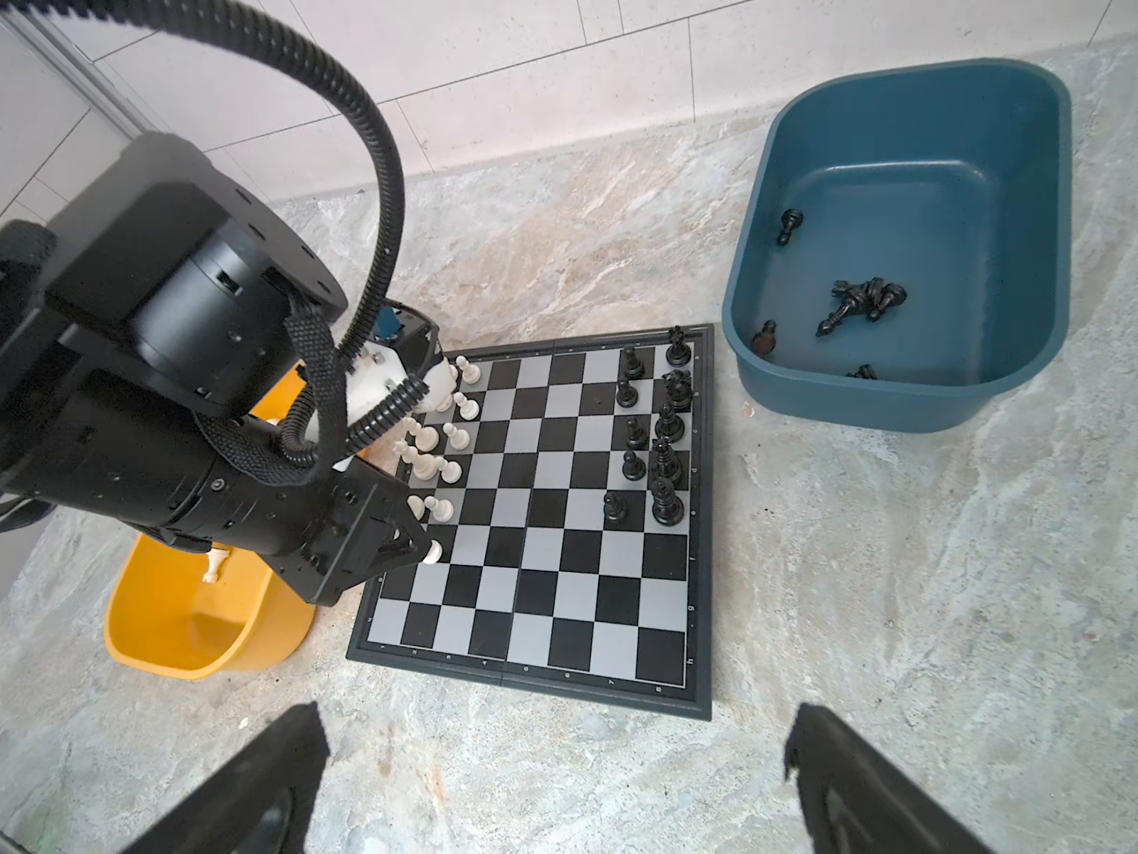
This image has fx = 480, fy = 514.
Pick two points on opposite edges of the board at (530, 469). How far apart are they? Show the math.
Physical size ≈ 24.9 cm
Edges: (529, 689), (531, 343)
Size in the image = sqrt((531 - 529)^2 + (689 - 343)^2) = 346 px
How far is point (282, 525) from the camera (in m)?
0.223
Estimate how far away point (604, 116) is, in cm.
53.2
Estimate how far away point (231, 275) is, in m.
0.154
